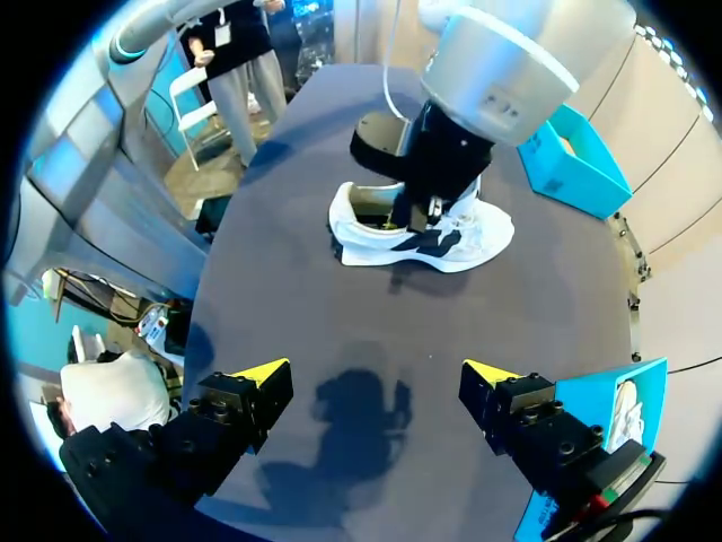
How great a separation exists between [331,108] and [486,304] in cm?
59.2

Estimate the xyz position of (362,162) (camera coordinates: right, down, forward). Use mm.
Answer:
(-13, -100, 188)

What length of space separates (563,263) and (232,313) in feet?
2.041

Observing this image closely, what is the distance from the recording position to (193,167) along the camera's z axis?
1430mm

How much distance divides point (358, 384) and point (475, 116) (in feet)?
1.059

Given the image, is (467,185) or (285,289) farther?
(285,289)

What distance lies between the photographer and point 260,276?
13.68 inches

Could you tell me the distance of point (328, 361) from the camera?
1.020 ft

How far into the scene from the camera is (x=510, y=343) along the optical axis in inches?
12.84

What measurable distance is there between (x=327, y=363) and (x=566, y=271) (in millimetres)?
481

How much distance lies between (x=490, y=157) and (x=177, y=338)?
3.674ft

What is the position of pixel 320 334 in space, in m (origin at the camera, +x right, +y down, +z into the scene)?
(-0.080, 0.081, 0.323)

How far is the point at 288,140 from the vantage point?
456 millimetres

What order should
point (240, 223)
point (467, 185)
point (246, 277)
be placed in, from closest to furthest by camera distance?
point (467, 185), point (246, 277), point (240, 223)

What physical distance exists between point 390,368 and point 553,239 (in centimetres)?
41.7

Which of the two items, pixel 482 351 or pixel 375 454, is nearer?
pixel 375 454

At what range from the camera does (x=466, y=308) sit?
1.126ft

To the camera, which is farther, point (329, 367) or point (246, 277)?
point (246, 277)

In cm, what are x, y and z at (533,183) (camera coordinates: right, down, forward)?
(36.2, -21.9, 43.4)

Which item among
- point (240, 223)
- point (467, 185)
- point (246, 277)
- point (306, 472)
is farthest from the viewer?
point (240, 223)

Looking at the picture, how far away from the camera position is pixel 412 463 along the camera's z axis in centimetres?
26.3

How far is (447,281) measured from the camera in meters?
0.357

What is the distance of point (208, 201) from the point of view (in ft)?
2.837
